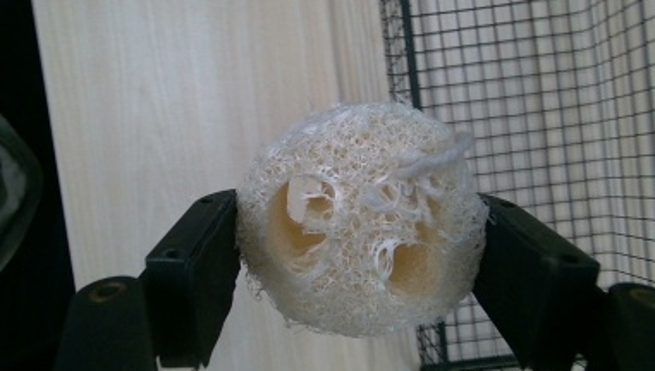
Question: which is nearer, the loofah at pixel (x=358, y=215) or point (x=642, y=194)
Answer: The loofah at pixel (x=358, y=215).

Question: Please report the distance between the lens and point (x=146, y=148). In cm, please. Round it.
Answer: 26 cm.

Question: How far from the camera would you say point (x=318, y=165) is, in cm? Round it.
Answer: 7 cm.

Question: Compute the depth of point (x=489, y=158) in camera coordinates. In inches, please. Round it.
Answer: 11 in.

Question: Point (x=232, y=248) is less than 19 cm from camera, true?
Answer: Yes.

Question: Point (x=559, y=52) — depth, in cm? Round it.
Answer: 27 cm.

